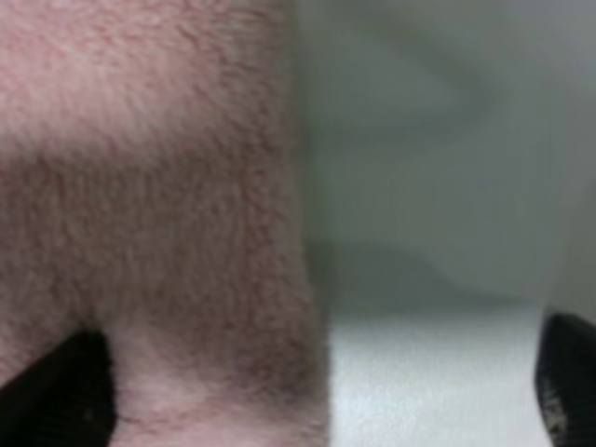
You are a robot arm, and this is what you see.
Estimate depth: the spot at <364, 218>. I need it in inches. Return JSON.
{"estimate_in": 4.2}
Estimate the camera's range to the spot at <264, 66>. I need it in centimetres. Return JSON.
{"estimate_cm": 9.9}
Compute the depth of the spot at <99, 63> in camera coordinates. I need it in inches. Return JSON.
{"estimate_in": 3.9}
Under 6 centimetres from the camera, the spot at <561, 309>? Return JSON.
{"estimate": false}
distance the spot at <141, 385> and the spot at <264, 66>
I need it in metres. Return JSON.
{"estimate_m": 0.068}
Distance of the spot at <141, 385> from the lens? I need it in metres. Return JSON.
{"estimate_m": 0.117}
